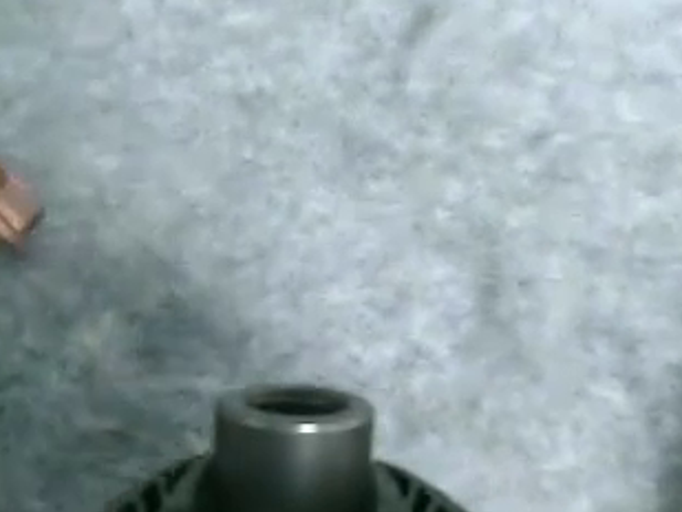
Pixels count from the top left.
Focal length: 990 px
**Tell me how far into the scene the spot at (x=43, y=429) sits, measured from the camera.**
The photo places the spot at (x=43, y=429) at a depth of 17.7 centimeters.

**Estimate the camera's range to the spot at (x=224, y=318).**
The spot at (x=224, y=318) appears at a camera distance of 18.8 centimeters.

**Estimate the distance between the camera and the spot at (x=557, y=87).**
The scene depth at the spot at (x=557, y=87) is 21.5 centimeters.

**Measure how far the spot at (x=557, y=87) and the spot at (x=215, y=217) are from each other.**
Going straight from the spot at (x=557, y=87) to the spot at (x=215, y=217) covers 7.9 centimeters.

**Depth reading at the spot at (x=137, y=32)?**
From the viewpoint of this photo, the spot at (x=137, y=32) is 21.3 centimeters away.

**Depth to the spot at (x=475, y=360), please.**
In this image, the depth of the spot at (x=475, y=360) is roughly 18.8 centimeters.

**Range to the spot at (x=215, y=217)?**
From the look of it, the spot at (x=215, y=217) is 19.7 centimeters from the camera.

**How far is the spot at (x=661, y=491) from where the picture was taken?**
Seen from the camera, the spot at (x=661, y=491) lies at a depth of 18.0 centimeters.

